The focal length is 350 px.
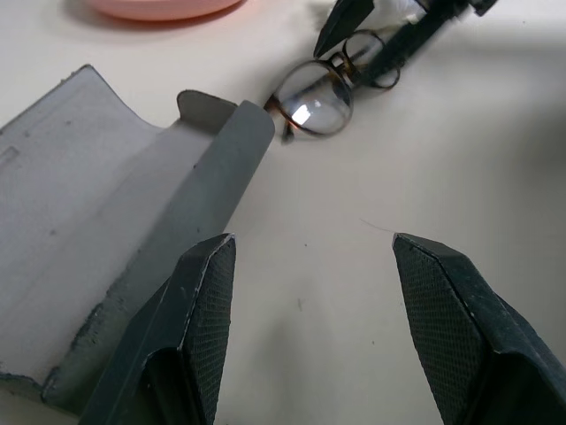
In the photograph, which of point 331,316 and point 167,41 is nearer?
point 331,316

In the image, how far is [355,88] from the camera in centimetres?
23.0

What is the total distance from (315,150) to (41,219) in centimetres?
14.4

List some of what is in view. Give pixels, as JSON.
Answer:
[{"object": "glasses", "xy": [324, 96]}]

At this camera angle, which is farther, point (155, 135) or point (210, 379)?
point (155, 135)

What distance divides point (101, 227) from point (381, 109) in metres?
0.174

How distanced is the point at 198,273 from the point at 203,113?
0.459 feet

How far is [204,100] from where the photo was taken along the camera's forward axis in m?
0.184

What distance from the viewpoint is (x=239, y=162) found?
16.0 cm

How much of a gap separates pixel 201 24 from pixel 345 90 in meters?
0.172

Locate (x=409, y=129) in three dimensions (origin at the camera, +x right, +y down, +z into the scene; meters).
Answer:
(0.075, -0.051, 0.207)

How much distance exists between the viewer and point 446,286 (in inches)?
2.78

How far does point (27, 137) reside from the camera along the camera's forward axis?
16.5 centimetres

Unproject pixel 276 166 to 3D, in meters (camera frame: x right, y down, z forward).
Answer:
(-0.004, -0.026, 0.191)

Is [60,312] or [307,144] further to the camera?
[307,144]

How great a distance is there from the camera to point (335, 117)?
21.3 cm

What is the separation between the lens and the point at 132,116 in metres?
0.213

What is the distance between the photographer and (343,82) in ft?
0.728
